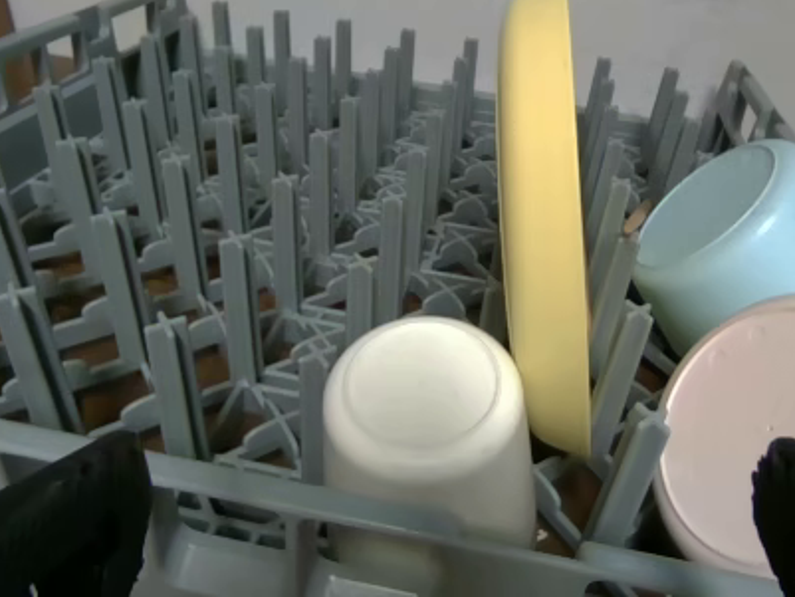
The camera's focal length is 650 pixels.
- the cup at column 760, row 231 depth (from camera): 26.9 cm
- left or right the cup at column 760, row 231: right
